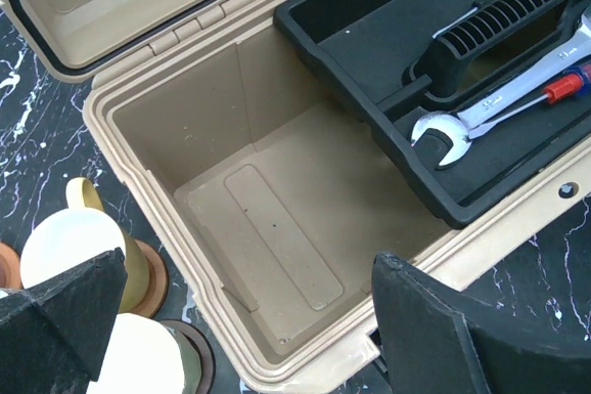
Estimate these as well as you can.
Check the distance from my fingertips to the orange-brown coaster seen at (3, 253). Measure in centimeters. 38.9 cm
